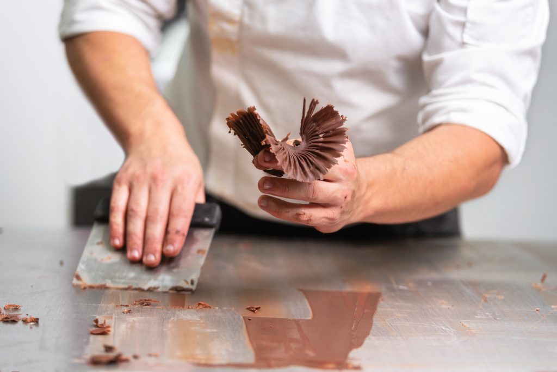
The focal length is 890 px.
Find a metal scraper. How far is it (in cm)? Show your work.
Pixel: (137, 274)
Opposite edges: (75, 269), (209, 245)
Apparent size = √((209 − 75)² + (269 − 245)²) = 136 px
Physical size ≈ 19.0 cm
Distance from the camera = focal length × physical size / apparent size = 890 × 19.0 / 136 = 124.3 cm
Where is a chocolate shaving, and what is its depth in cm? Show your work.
Pixel: (301, 152)
Opposite edges: (228, 127), (344, 147)
Apparent size = √((344 − 228)² + (147 − 127)²) = 118 px
Physical size ≈ 13.7 cm
Distance from the camera = focal length × physical size / apparent size = 890 × 13.7 / 118 = 103.3 cm
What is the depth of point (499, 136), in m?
1.305
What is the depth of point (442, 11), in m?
1.354
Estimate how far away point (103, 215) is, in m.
1.317
